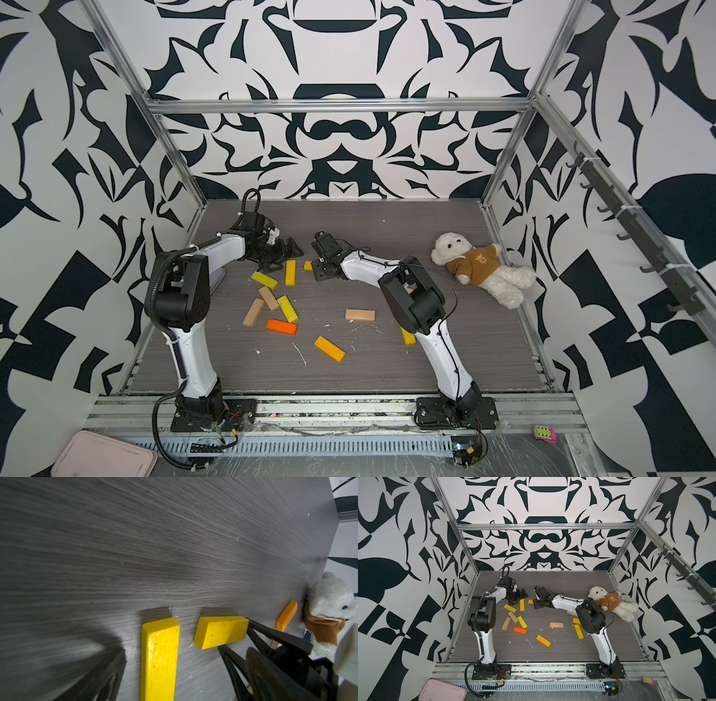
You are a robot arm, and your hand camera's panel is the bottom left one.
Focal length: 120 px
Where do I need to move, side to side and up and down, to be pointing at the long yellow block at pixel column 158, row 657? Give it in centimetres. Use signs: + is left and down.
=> (+1.9, +0.5)
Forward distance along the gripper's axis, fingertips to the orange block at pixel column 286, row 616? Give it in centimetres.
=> 17.8
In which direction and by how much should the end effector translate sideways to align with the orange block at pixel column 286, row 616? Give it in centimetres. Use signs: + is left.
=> -25.6
